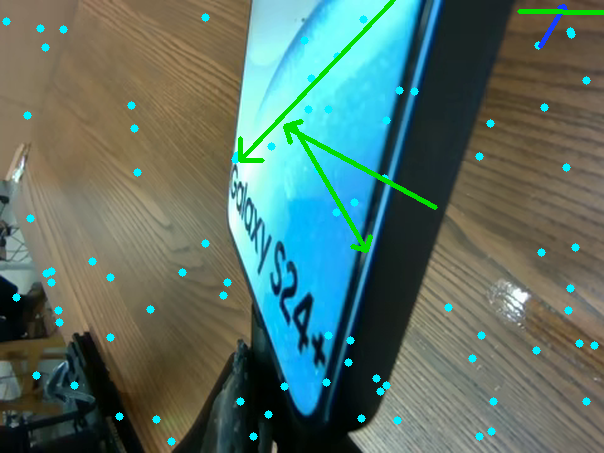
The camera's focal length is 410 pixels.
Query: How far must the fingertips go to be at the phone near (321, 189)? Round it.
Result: ~2 in
